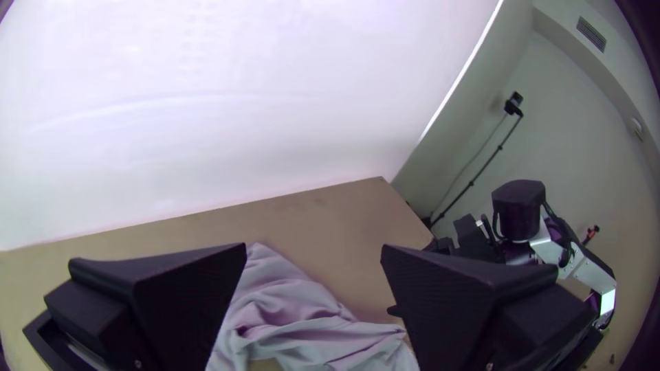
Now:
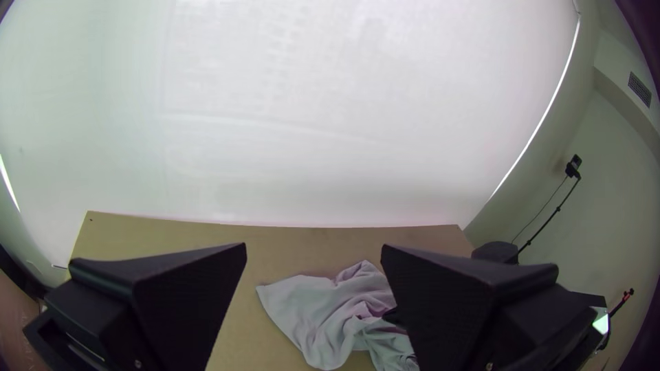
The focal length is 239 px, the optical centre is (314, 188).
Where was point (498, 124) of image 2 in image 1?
[416, 58]
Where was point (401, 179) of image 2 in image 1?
[292, 136]
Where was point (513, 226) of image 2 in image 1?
[451, 168]
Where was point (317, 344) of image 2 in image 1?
[214, 358]
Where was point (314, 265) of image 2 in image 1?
hidden
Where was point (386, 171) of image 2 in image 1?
[267, 130]
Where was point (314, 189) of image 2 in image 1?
[181, 169]
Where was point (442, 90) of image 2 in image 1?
[325, 17]
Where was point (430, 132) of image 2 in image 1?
[317, 72]
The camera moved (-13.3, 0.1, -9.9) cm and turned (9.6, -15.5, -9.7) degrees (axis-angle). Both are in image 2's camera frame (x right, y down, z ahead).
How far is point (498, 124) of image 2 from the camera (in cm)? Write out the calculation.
Same point in image 1: (416, 58)
Lens distortion: too large to triangulate
Depth by eye ≈ 58.1 cm
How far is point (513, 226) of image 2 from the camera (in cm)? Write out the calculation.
Same point in image 1: (451, 168)
Lens distortion: too large to triangulate
Depth by eye ≈ 139.0 cm
